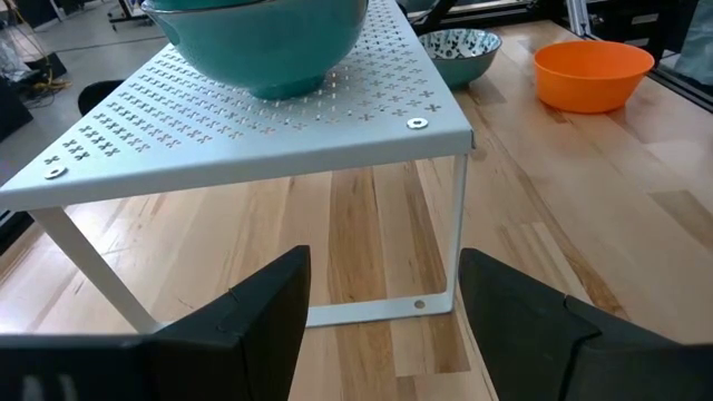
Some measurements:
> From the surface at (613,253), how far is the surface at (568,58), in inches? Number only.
12.1
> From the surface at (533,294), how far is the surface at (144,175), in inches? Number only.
6.3
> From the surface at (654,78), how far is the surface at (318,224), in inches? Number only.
18.2
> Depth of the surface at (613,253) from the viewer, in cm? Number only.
25.9
